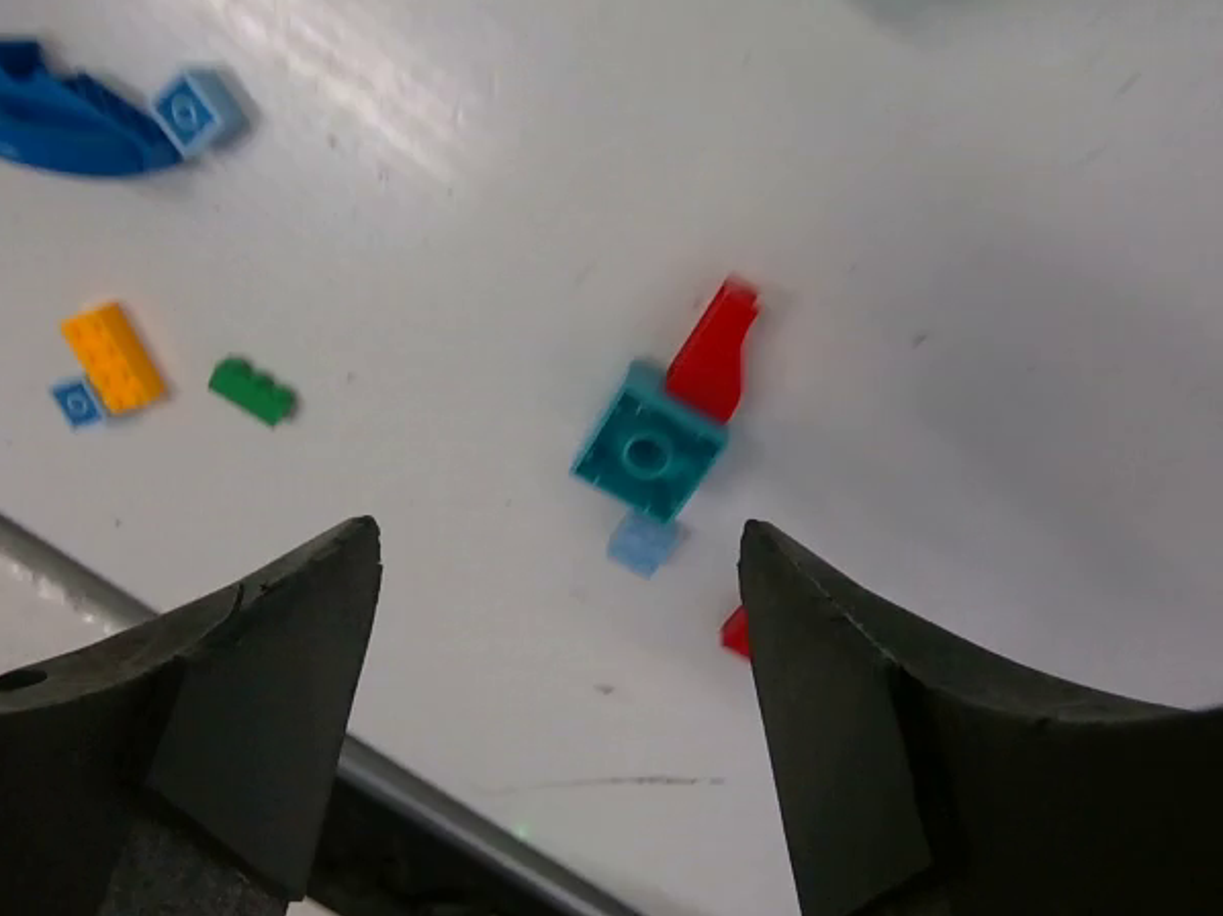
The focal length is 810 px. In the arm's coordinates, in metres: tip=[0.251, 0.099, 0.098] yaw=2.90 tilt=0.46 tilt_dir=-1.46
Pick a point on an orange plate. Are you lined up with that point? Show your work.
Orange plate: at (113, 352)
Going straight down, the gripper lands at: (612, 396)
Offset right in the image ~ -0.156 m
Offset up in the image ~ 0.000 m
Image right, in the arm's axes = (cos(yaw), sin(yaw)) = (cos(2.90), sin(2.90)) = (-0.971, 0.239)
Image up, in the arm's axes = (-sin(yaw), cos(yaw)) = (-0.239, -0.971)
Move = offset right * image right + offset up * image up = -0.156 * (-0.971, 0.239) + 0.000 * (-0.239, -0.971) = (0.151, -0.037) m
Goal = tip + move = (0.251, 0.099) + (0.151, -0.037) = (0.402, 0.062) m
Distance to move = sqrt(0.151**2 + (-0.037)**2) = 0.155 m
Lined up (within 0.02 m)? 0.155 >= 0.02, so no
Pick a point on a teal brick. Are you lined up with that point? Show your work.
Teal brick: at (649, 442)
Going straight down, the gripper lands at: (612, 396)
Offset right in the image ~ 0.009 m
Offset up in the image ~ -0.013 m
Image right, in the arm's axes = (cos(yaw), sin(yaw)) = (cos(2.90), sin(2.90)) = (-0.971, 0.239)
Image up, in the arm's axes = (-sin(yaw), cos(yaw)) = (-0.239, -0.971)
Move = offset right * image right + offset up * image up = 0.009 * (-0.971, 0.239) + (-0.013) * (-0.239, -0.971) = (-0.006, 0.015) m
Goal = tip + move = (0.251, 0.099) + (-0.006, 0.015) = (0.245, 0.114) m
Distance to move = sqrt((-0.006)**2 + 0.015**2) = 0.016 m
Lined up (within 0.02 m)? 0.016 < 0.02, so yes
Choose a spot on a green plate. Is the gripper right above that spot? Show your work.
Green plate: at (252, 389)
Going straight down, the gripper lands at: (612, 396)
Offset right in the image ~ -0.114 m
Offset up in the image ~ -0.011 m
Image right, in the arm's axes = (cos(yaw), sin(yaw)) = (cos(2.90), sin(2.90)) = (-0.971, 0.239)
Image up, in the arm's axes = (-sin(yaw), cos(yaw)) = (-0.239, -0.971)
Move = offset right * image right + offset up * image up = -0.114 * (-0.971, 0.239) + (-0.011) * (-0.239, -0.971) = (0.113, -0.017) m
Goal = tip + move = (0.251, 0.099) + (0.113, -0.017) = (0.364, 0.082) m
Distance to move = sqrt(0.113**2 + (-0.017)**2) = 0.114 m
Lined up (within 0.02 m)? 0.114 >= 0.02, so no
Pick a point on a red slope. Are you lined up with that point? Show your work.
Red slope: at (714, 344)
Going straight down, the gripper lands at: (612, 396)
Offset right in the image ~ 0.025 m
Offset up in the image ~ 0.014 m
Image right, in the arm's axes = (cos(yaw), sin(yaw)) = (cos(2.90), sin(2.90)) = (-0.971, 0.239)
Image up, in the arm's axes = (-sin(yaw), cos(yaw)) = (-0.239, -0.971)
Move = offset right * image right + offset up * image up = 0.025 * (-0.971, 0.239) + 0.014 * (-0.239, -0.971) = (-0.028, -0.008) m
Goal = tip + move = (0.251, 0.099) + (-0.028, -0.008) = (0.223, 0.091) m
Distance to move = sqrt((-0.028)**2 + (-0.008)**2) = 0.029 m
Lined up (within 0.02 m)? 0.029 >= 0.02, so no
